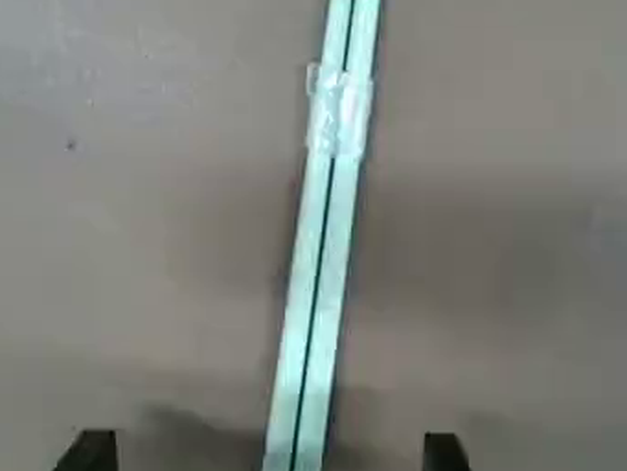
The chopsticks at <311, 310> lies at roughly 173 mm from the camera.
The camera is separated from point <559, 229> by 172 mm.
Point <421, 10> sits 167 mm from the camera.
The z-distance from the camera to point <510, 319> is 174 mm.
